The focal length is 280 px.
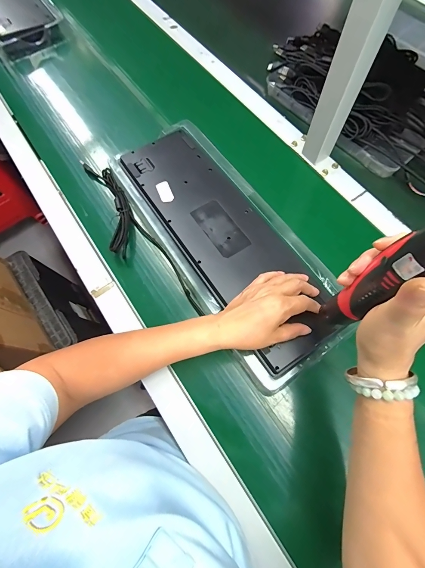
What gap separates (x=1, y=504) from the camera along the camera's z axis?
182 millimetres

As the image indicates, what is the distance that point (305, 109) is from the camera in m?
0.55

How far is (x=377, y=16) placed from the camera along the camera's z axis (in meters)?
0.31

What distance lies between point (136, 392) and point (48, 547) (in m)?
0.46

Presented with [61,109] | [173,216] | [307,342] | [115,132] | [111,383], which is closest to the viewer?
[111,383]

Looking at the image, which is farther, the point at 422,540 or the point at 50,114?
the point at 50,114

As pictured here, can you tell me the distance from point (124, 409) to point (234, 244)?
17.18 inches

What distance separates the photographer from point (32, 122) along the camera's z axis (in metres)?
0.62

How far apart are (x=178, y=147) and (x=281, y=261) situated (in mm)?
280

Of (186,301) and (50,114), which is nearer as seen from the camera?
(186,301)

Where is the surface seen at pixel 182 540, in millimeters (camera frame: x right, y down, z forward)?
(-25, 210, 233)

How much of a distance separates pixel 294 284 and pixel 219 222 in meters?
0.16

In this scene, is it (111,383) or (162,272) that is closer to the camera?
(111,383)

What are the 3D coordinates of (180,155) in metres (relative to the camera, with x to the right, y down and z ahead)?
(-0.057, -0.227, 0.500)

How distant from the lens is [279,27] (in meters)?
1.16

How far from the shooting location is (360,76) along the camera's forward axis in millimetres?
383

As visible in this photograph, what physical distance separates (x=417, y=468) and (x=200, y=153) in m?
0.51

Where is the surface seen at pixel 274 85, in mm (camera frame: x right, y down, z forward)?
(127, -403, 577)

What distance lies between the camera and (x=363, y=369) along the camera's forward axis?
0.814 feet

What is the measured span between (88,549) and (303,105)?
684mm

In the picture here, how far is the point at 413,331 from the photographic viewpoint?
8.03 inches

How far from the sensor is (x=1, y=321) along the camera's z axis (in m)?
0.64

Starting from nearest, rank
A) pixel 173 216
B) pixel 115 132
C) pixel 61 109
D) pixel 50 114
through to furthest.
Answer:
1. pixel 173 216
2. pixel 50 114
3. pixel 115 132
4. pixel 61 109
